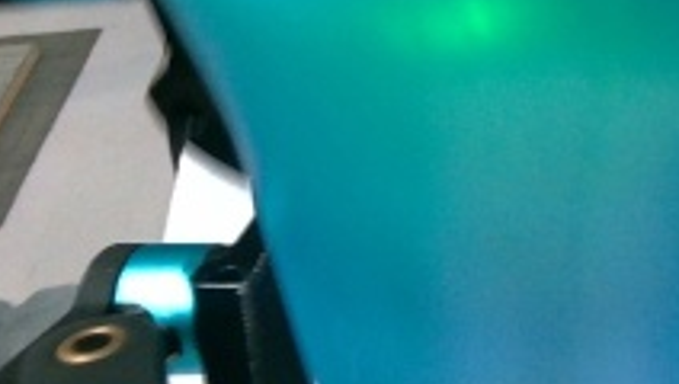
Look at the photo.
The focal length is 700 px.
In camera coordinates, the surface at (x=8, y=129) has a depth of 6 feet.
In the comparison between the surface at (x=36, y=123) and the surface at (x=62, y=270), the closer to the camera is the surface at (x=62, y=270).
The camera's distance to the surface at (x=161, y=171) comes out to 5 feet.
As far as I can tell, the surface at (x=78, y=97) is 6 feet from the camera.
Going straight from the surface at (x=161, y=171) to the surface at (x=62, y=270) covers 1 foot.
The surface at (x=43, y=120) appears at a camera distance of 6 feet.
